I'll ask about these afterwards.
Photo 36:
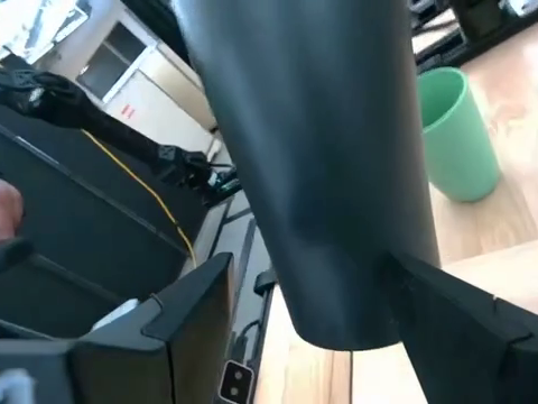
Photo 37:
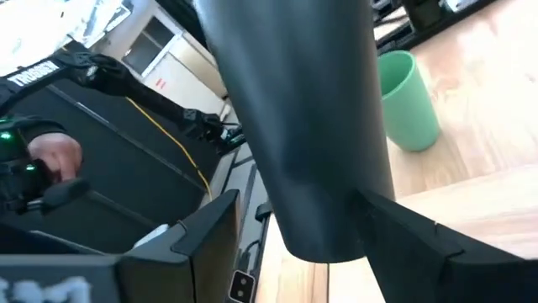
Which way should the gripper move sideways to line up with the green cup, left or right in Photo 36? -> Right
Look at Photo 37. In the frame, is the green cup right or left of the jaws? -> Right
